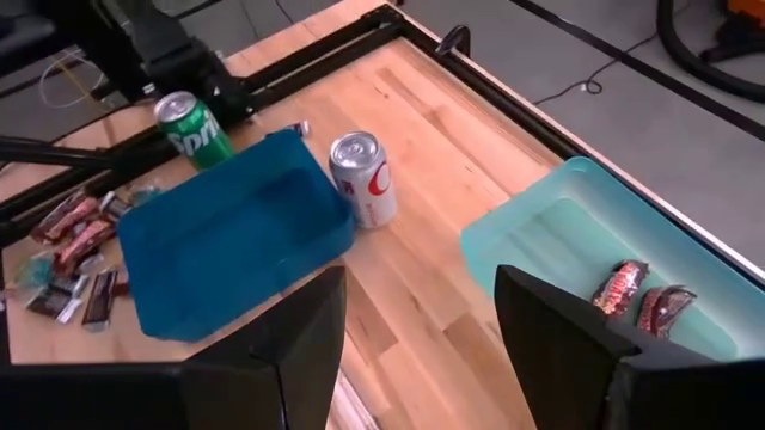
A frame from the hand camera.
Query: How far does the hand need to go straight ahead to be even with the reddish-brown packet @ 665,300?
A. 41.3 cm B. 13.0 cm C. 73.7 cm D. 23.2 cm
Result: D.
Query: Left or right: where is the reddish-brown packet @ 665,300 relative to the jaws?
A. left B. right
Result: B.
